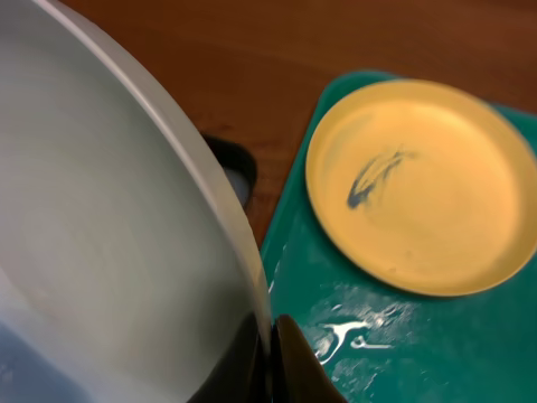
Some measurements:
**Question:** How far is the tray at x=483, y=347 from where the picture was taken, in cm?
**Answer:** about 25.2 centimeters

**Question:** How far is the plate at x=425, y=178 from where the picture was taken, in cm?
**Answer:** about 30.1 centimeters

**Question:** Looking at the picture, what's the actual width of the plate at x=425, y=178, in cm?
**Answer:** about 18.7 centimeters

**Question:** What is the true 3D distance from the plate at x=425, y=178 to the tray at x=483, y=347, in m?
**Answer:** about 0.132 meters

